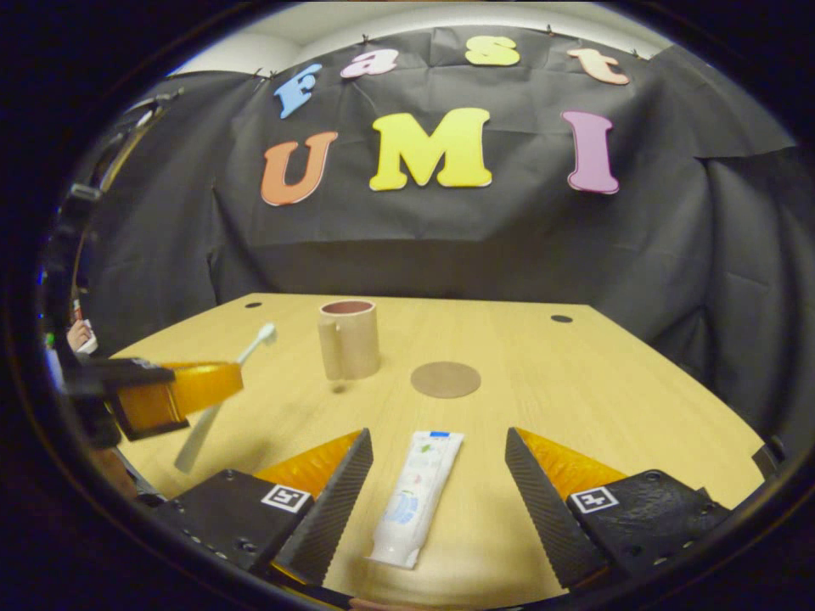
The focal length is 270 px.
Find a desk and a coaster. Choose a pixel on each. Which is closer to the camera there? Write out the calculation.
Desk: at (578, 399), depth ≈ 29.8 cm
Coaster: at (446, 380), depth ≈ 35.2 cm
Compare the depths: 29.8 < 35.2
Closer: desk
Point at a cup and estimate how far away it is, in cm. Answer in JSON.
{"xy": [348, 339], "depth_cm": 33.3}
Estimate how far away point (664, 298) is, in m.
0.615
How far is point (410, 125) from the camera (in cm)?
64.4
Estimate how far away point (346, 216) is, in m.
0.742
